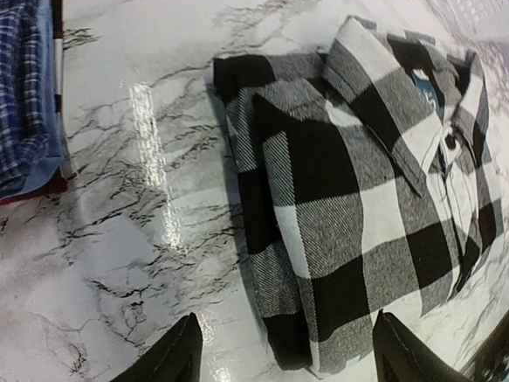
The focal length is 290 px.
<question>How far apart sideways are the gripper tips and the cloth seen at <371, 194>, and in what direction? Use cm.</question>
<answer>Should be 4.4 cm right.</answer>
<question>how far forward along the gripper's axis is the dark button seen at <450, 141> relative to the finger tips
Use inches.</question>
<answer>Approximately 4.7 in.</answer>
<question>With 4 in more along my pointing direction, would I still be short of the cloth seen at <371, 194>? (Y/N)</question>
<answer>N.</answer>
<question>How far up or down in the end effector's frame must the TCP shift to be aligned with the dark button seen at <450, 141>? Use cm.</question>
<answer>You'd move 3.3 cm up.</answer>
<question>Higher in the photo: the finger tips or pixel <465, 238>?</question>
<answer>In the photo, pixel <465, 238> appears higher than the finger tips.</answer>
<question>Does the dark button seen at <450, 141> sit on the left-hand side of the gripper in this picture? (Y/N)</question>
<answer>N.</answer>
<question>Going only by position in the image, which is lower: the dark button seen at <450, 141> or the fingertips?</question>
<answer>The fingertips are lower in the image.</answer>
